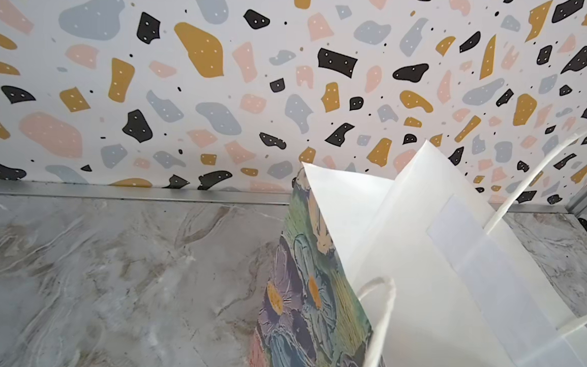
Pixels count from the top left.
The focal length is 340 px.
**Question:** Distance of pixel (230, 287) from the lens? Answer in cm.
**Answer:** 42.9

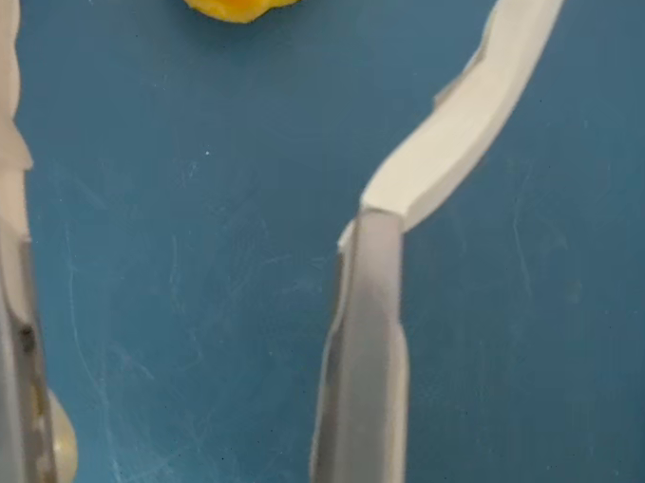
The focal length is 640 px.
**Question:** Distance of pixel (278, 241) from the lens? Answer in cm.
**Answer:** 21.4

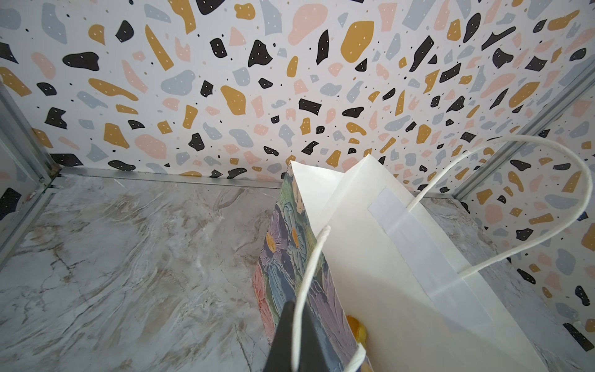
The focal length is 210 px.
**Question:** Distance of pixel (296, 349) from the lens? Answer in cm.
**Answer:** 6.7

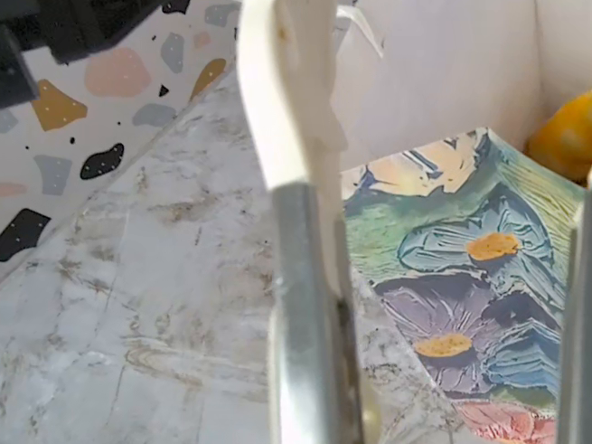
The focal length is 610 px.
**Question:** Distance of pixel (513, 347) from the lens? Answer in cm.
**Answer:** 25.9

